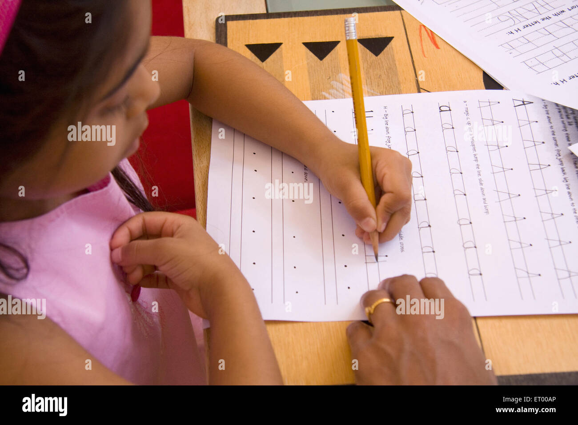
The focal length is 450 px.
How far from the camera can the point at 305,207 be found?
0.55 metres

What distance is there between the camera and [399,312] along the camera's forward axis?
0.46 metres

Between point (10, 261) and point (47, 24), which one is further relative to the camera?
point (10, 261)

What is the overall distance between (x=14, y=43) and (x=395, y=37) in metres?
0.52

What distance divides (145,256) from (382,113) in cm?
37

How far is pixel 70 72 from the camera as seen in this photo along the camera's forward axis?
0.40 meters

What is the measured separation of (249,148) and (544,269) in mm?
383

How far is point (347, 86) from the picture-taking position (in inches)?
25.6

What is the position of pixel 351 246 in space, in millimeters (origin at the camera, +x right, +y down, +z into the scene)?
(73, 40, 519)

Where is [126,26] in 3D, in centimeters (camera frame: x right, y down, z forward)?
(-15, -18, 42)

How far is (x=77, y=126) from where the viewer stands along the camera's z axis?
434mm

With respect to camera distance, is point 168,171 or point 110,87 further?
point 168,171

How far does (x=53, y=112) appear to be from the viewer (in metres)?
0.41

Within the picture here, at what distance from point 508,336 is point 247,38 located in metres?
0.55

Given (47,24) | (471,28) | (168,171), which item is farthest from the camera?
(168,171)

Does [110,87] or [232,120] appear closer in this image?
[110,87]

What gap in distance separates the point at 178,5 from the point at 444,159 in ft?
4.12

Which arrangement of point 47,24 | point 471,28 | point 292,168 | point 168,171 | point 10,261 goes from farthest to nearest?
point 168,171 > point 471,28 > point 292,168 > point 10,261 > point 47,24

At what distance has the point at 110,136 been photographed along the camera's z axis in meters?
0.47

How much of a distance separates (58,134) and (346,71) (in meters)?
0.41

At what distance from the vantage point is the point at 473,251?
1.65 ft

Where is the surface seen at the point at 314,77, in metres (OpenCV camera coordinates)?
(0.04, -0.20, 0.66)

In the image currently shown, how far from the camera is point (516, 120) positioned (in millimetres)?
599
